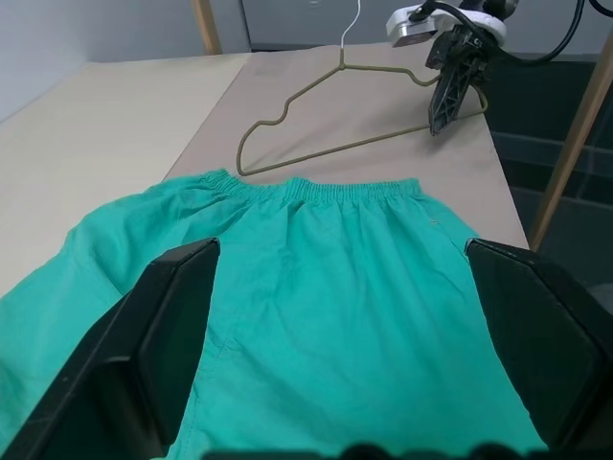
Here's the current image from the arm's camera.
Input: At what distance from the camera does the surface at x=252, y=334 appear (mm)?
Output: The estimated depth of the surface at x=252, y=334 from the camera is 277 millimetres.
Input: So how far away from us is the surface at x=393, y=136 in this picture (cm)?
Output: The surface at x=393, y=136 lies at roughly 45 centimetres from the camera.
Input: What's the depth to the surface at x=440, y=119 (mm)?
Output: The distance between the lens and the surface at x=440, y=119 is 397 millimetres.
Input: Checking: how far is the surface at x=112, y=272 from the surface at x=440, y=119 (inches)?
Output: The straight-line distance between the surface at x=112, y=272 and the surface at x=440, y=119 is 14 inches.
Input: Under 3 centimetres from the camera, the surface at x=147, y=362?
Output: No.
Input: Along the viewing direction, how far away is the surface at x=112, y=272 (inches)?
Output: Seen from the camera, the surface at x=112, y=272 lies at a depth of 13 inches.
